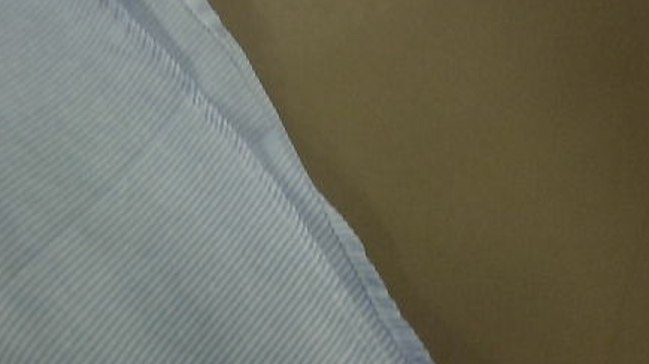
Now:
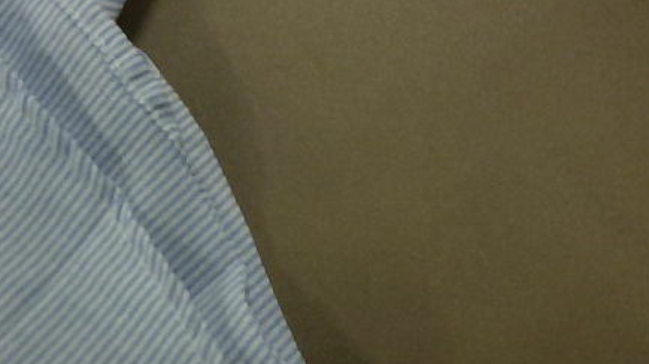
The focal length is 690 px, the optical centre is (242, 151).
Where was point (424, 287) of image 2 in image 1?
[390, 141]
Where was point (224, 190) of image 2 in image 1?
[259, 84]
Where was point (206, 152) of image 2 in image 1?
[246, 61]
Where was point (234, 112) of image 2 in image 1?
[261, 37]
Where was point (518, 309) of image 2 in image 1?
[448, 152]
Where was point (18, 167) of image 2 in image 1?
[124, 69]
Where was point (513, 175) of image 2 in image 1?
[443, 72]
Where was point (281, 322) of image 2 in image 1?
[301, 165]
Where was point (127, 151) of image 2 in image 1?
[197, 58]
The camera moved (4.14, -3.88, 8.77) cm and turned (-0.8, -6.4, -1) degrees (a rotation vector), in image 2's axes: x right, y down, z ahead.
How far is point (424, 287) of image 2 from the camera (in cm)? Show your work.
Same point in image 1: (390, 141)
Lens distortion: small
With the camera's turn undone = (390, 141) rotated by (0.8, 6.4, 1) degrees = (473, 134)
Disparity in y = 134 - 287 = -153 px
Pixels from centre = 134 - 151 = -17 px
Depth = (focal length * move down - pixels from centre * move ahead) / disparity = (690 * (-3.88) - (-17) * 8.77) / (-153) = (-2677.2 - (-149.09)) / (-153) = -2528.11 / (-153) = 16.5 cm
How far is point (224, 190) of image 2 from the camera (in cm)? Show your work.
Same point in image 1: (259, 84)
Lens distortion: small
With the camera's turn undone = (259, 84) rotated by (0.8, 6.4, 1) degrees = (338, 75)
Disparity in y = 75 - 190 = -115 px
Pixels from centre = 75 - 151 = -76 px
Depth = (focal length * move down - pixels from centre * move ahead) / disparity = (690 * (-3.88) - (-76) * 8.77) / (-115) = (-2677.2 - (-666.52)) / (-115) = -2010.68 / (-115) = 17.5 cm
